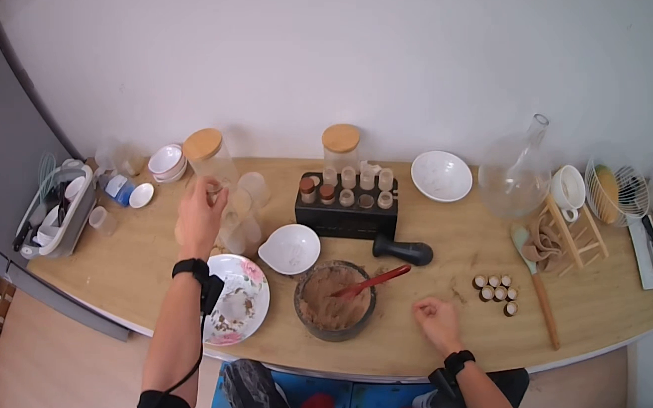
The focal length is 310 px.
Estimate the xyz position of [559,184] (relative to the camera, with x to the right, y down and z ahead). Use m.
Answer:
(0.537, -0.031, 0.550)

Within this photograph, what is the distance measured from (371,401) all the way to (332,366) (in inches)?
23.44

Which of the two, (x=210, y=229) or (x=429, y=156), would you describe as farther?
(x=429, y=156)

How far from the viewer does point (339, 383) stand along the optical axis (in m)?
0.976

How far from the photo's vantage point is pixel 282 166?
809 millimetres

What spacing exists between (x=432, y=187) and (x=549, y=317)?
426mm

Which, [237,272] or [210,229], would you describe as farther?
[237,272]

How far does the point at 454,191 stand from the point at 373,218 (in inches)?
9.12

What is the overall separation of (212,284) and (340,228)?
11.35 inches

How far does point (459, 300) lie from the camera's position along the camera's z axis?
0.559m

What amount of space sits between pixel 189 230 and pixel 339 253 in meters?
0.327

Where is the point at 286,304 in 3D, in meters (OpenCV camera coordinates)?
(-0.077, 0.200, 0.581)

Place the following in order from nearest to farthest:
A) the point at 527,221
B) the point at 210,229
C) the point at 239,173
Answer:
the point at 210,229 → the point at 527,221 → the point at 239,173

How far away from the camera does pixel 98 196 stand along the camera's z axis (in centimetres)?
79.6

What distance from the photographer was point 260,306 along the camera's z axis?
567 mm

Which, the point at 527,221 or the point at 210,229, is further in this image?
the point at 527,221

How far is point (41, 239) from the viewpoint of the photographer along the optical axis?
58.1 centimetres

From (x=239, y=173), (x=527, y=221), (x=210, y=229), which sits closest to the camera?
(x=210, y=229)

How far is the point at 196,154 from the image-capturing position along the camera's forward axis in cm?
66.0

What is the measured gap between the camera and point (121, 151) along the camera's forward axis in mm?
806

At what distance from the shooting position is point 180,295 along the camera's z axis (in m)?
0.373

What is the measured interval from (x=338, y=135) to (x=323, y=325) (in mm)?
403

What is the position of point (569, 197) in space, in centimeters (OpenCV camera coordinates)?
(59.3, -0.2, 56.9)
